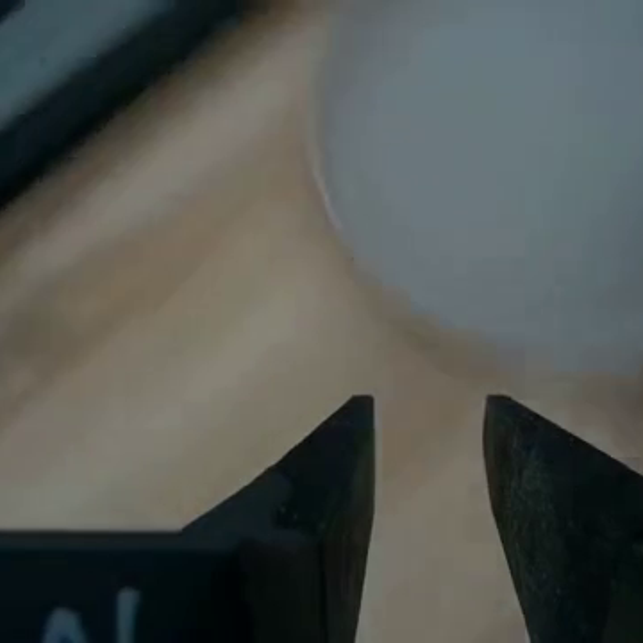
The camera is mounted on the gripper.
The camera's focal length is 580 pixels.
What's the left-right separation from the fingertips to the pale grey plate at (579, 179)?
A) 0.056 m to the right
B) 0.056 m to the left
A

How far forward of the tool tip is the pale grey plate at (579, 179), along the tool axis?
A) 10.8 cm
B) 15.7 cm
A

